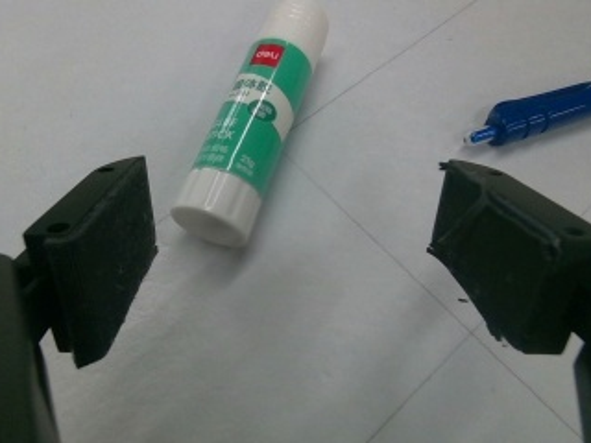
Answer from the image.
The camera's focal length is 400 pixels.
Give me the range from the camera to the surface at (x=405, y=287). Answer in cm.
Somewhere near 12.9cm.
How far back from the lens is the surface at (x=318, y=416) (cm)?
The camera is 11.1cm from the surface at (x=318, y=416).
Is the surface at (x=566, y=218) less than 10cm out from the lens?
Yes
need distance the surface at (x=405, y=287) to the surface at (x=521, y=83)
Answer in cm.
10.3cm or so.
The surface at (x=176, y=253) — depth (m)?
Maybe 0.131m.
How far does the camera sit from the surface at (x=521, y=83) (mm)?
168mm from the camera.
